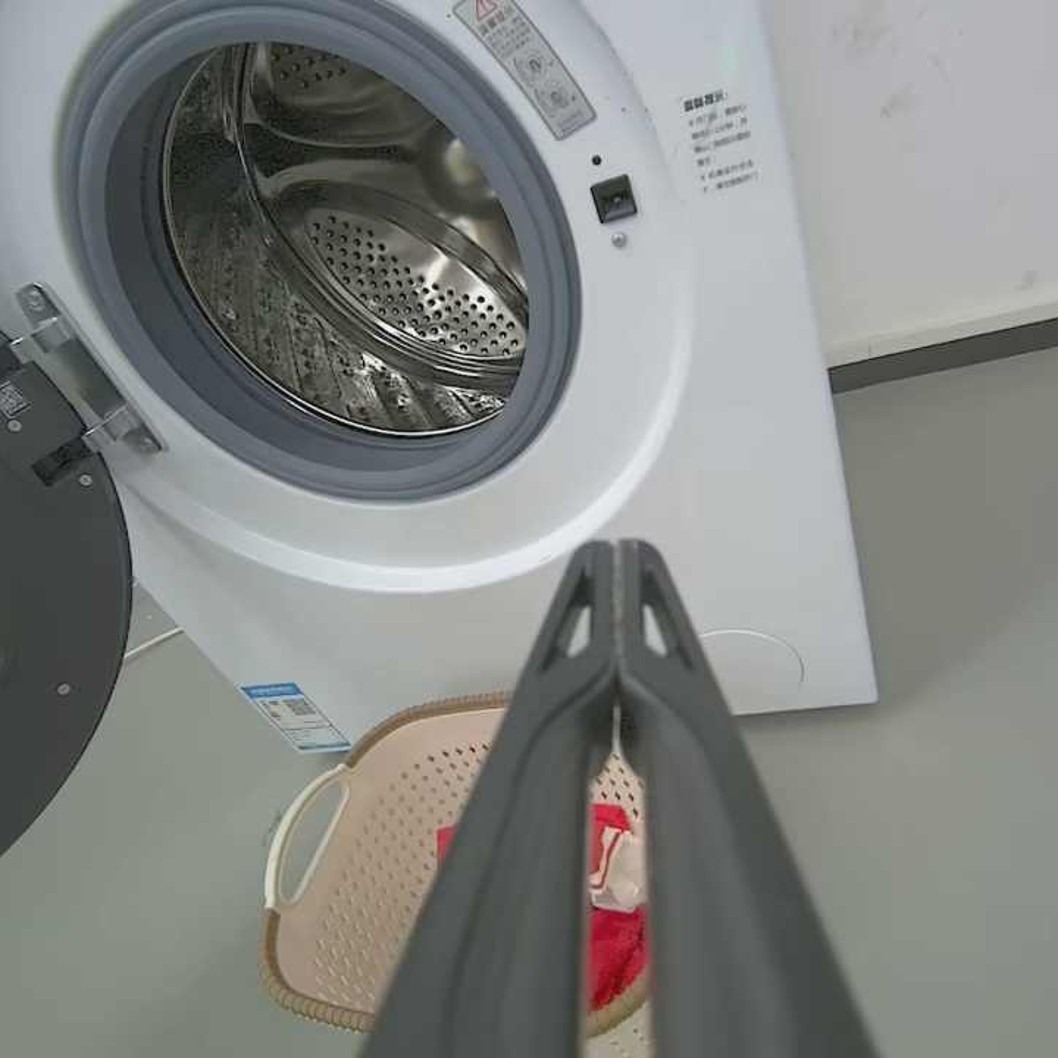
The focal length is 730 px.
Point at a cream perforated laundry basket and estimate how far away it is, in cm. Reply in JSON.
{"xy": [338, 927], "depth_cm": 54.0}
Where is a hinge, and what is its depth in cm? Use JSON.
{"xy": [52, 347], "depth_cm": 50.4}
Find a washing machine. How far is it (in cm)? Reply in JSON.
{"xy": [287, 318], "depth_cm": 78.9}
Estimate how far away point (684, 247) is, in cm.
40.6
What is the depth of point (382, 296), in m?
0.856
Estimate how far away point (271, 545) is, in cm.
61.3
